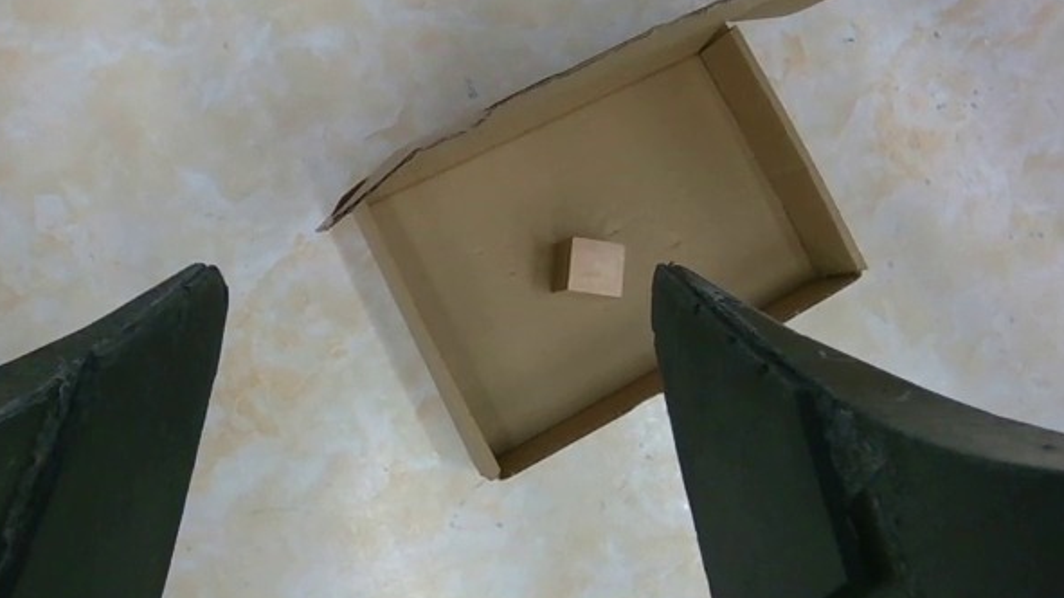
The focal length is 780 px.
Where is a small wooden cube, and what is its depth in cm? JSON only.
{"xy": [589, 258], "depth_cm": 34.5}
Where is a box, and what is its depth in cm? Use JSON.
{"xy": [643, 154], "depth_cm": 38.5}
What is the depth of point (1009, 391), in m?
0.390
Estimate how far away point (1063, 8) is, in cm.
43.7
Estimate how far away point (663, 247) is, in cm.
37.7
